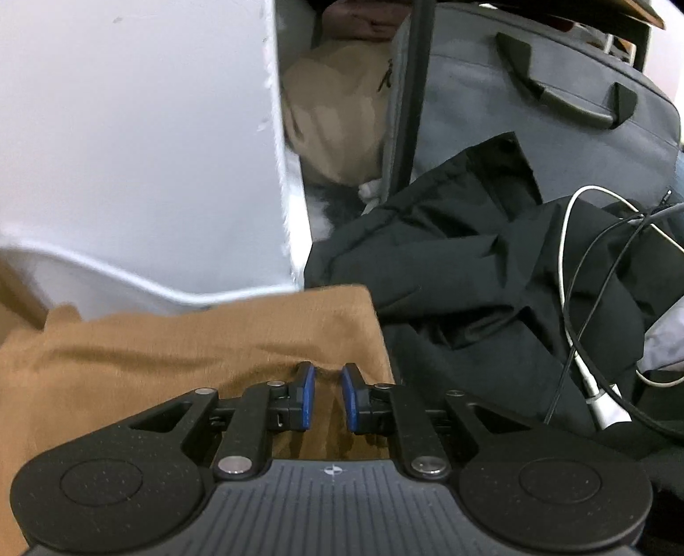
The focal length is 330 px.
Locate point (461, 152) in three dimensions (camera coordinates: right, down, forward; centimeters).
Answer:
(12.6, -13.3, 31.5)

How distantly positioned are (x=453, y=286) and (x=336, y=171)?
0.259 m

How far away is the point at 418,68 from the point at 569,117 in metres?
0.175

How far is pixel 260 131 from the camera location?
0.133m

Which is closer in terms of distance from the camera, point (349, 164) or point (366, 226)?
point (366, 226)

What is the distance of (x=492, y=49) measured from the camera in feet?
0.819

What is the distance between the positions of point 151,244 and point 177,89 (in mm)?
85

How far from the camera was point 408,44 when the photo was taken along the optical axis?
228 mm

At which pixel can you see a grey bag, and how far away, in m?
(538, 102), 0.262 m

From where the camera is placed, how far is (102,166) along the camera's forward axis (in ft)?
0.392

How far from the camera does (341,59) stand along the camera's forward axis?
1.213 ft

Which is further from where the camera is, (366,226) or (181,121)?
(366,226)

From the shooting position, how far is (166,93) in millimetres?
108

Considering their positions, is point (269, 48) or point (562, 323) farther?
point (562, 323)

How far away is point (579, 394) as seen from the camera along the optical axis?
0.582 ft

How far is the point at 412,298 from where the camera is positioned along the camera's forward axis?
0.208 metres

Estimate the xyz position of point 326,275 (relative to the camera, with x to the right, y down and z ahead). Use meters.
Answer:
(-0.010, -0.002, 0.223)

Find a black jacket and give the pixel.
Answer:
[493,266]

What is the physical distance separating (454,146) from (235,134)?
0.852ft
